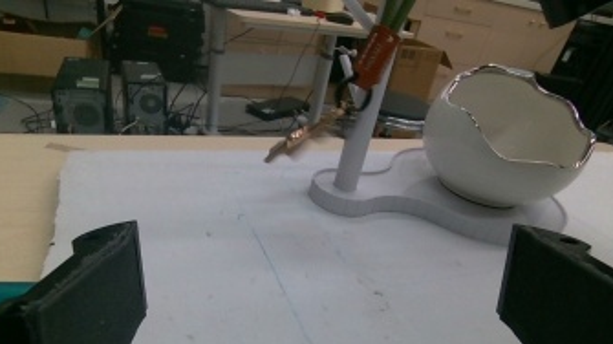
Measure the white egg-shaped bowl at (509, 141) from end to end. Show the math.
True span ≈ 12.6 cm
Edges: (448, 85), (556, 192)
Span in the image = √((556 − 448)² + (192 − 85)²) = 152 px
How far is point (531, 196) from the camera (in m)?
0.325
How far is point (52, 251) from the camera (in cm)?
23.6
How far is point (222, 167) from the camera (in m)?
0.363
